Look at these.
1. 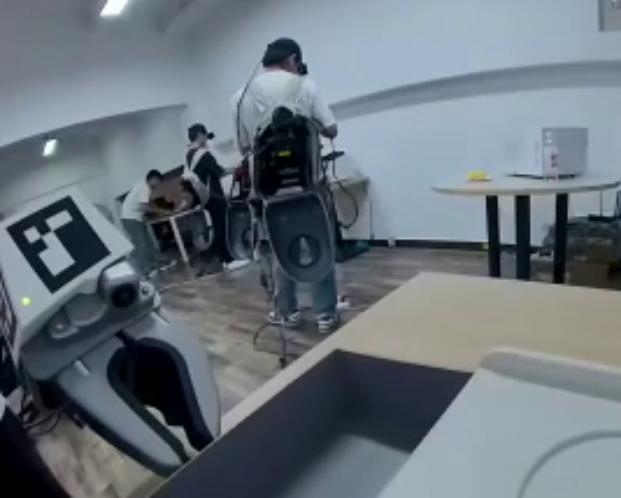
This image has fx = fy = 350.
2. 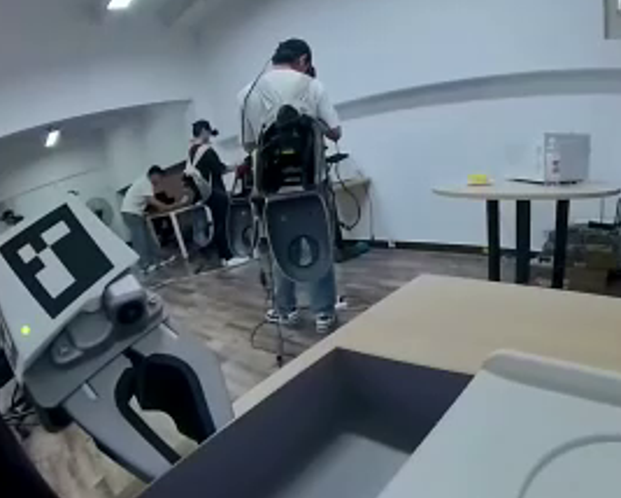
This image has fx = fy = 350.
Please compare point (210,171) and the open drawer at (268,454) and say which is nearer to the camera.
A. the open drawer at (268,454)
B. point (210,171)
A
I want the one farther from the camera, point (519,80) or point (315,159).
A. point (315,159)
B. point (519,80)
B
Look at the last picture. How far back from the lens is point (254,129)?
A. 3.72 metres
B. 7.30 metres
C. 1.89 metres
C
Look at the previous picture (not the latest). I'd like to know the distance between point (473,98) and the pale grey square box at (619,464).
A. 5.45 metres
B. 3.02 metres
B
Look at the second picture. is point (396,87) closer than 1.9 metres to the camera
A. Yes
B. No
B
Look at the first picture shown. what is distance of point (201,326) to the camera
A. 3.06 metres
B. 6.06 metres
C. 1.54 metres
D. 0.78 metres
A
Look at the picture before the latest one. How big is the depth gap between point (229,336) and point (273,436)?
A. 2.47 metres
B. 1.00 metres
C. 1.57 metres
A
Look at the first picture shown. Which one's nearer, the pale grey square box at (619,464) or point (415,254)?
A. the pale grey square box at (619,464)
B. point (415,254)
A
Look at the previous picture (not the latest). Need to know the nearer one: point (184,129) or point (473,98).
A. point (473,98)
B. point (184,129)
A
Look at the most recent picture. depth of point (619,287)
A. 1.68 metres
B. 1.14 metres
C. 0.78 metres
A
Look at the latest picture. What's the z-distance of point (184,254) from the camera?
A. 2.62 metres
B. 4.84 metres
B
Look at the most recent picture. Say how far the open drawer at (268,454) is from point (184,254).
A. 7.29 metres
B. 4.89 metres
B
